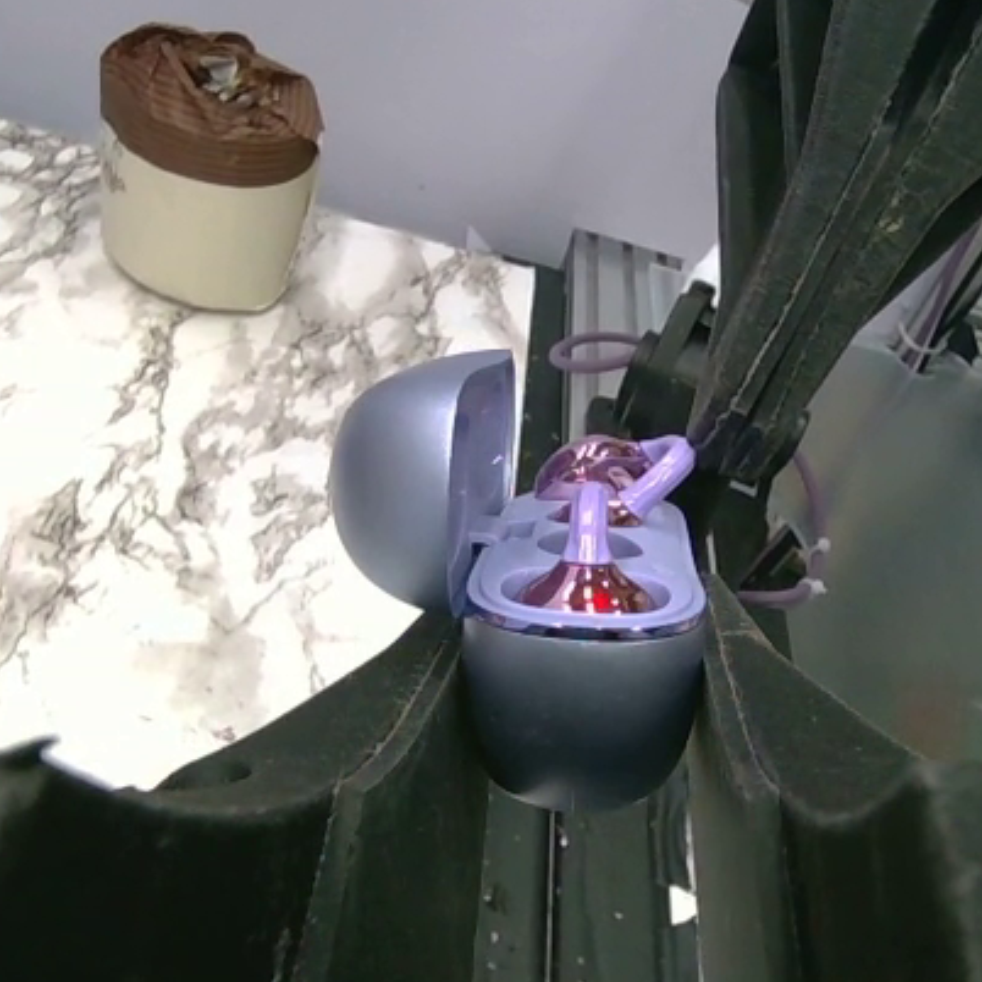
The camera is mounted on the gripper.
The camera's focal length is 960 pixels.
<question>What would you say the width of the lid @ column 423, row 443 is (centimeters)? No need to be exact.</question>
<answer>around 3cm</answer>
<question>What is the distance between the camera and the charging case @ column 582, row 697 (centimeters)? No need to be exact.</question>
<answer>around 10cm</answer>
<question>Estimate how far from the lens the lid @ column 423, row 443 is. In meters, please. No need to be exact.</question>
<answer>around 0.12m</answer>
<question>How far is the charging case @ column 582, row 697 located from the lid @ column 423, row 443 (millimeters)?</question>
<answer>around 45mm</answer>
